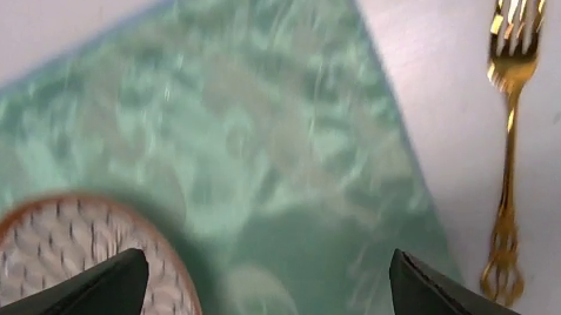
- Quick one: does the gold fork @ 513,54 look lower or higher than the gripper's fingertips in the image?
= higher
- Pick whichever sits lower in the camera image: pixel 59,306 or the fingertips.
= pixel 59,306
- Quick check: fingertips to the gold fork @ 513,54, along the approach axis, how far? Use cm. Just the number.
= 15.7
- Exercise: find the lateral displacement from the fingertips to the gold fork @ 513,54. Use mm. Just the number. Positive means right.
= 136
